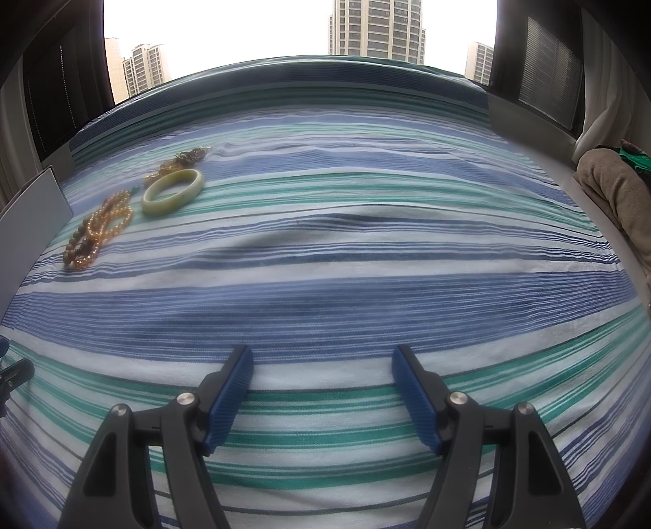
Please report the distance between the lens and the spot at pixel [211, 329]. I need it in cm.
13.5 cm.
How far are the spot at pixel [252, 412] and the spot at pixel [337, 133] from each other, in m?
0.383 m.
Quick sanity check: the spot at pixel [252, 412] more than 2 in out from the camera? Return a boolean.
True
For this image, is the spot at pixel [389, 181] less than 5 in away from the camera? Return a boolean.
False
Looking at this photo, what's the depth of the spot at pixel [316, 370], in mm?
122 mm.
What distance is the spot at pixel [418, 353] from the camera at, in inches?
5.0 in.
